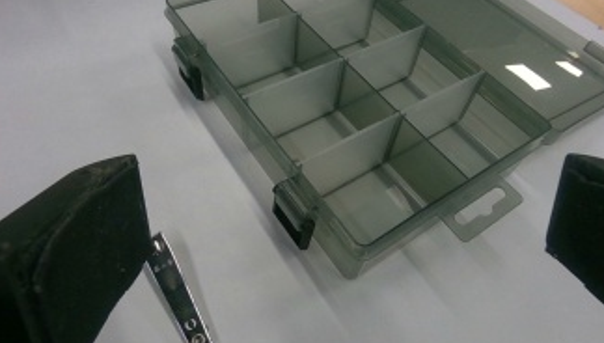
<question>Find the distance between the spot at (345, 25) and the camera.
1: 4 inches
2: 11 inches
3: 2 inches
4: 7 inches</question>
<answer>2</answer>
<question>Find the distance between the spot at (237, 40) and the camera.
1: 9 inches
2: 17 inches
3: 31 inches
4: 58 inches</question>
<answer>1</answer>
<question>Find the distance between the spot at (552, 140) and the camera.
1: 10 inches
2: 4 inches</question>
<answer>1</answer>
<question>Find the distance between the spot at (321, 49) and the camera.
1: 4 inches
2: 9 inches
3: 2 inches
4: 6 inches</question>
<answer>2</answer>
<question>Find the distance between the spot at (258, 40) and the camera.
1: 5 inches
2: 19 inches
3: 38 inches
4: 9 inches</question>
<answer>4</answer>
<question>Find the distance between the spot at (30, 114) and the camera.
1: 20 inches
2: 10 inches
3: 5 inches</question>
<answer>2</answer>
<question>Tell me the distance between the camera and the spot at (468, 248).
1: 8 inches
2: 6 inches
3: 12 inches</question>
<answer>1</answer>
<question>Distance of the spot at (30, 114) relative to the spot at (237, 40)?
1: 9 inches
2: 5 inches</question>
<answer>2</answer>
